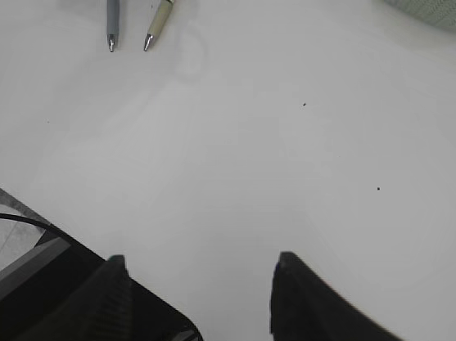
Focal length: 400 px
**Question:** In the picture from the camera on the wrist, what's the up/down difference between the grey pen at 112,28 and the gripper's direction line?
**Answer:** 44 mm up.

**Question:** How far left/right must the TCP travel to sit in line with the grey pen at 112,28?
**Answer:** Around 82 mm to the left.

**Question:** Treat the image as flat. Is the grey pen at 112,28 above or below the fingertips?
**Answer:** In the image, the grey pen at 112,28 is above the fingertips.

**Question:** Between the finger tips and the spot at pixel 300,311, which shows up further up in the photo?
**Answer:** In the photo, the finger tips appear further up.

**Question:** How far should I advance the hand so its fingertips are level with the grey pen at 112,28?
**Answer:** 349 mm ahead.

